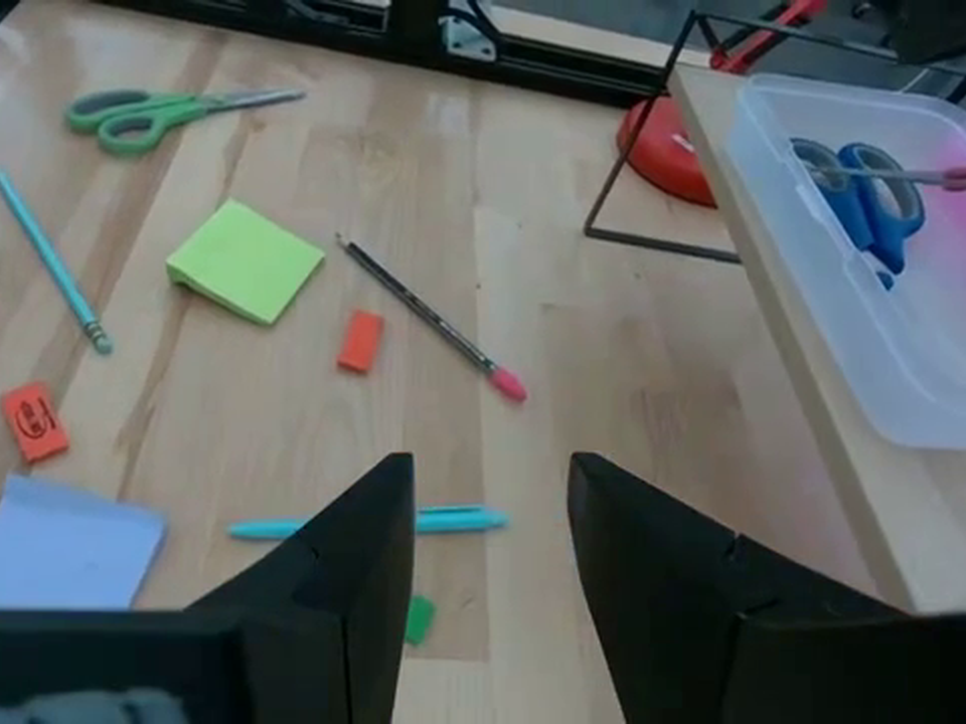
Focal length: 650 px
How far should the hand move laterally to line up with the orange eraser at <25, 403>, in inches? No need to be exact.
left 9 inches
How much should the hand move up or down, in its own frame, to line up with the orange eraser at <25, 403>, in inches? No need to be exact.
down 3 inches
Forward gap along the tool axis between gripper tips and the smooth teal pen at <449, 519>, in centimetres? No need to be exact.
approximately 20 centimetres
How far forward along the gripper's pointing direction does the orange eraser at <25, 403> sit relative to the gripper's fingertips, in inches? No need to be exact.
approximately 9 inches
